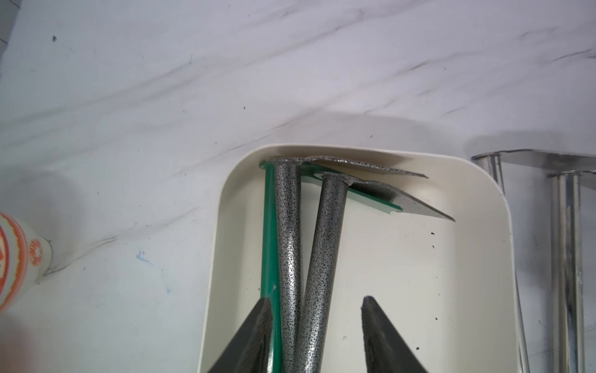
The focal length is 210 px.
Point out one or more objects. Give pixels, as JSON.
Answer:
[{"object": "orange-patterned white cup", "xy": [12, 258]}]

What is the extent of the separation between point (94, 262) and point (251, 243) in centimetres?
18.7

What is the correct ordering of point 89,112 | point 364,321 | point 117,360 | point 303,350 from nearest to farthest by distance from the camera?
point 364,321 → point 303,350 → point 117,360 → point 89,112

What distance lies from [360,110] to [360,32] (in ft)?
0.329

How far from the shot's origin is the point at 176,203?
0.831 ft

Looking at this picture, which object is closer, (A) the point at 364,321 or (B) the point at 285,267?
(A) the point at 364,321

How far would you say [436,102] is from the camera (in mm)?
262

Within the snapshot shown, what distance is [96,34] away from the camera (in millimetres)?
277

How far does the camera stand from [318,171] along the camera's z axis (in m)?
0.176

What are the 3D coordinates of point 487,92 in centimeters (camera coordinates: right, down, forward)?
(22.7, -11.2, 26.3)

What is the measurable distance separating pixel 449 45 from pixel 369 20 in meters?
0.108

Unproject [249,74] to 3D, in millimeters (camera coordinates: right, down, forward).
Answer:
(-73, -136, 269)

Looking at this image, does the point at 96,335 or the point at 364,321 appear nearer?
the point at 364,321

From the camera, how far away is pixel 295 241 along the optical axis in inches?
6.86

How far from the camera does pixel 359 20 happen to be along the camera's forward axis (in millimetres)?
275

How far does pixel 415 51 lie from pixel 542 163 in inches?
7.83

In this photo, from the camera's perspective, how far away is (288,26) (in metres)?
0.275

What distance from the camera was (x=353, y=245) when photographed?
0.243 m
